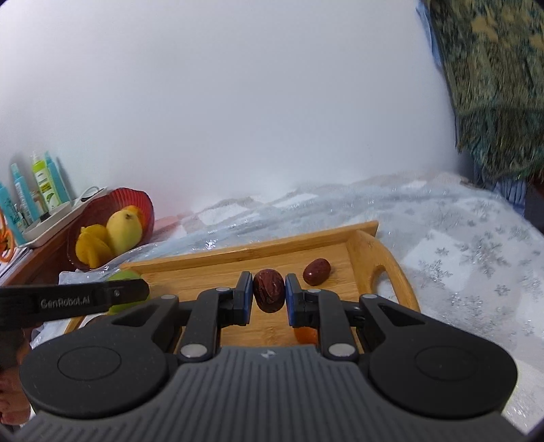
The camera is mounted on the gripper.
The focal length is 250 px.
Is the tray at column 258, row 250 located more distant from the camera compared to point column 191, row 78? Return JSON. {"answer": false}
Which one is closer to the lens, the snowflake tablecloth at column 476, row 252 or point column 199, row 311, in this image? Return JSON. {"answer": "point column 199, row 311"}
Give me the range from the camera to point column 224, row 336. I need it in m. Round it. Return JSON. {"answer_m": 0.22}
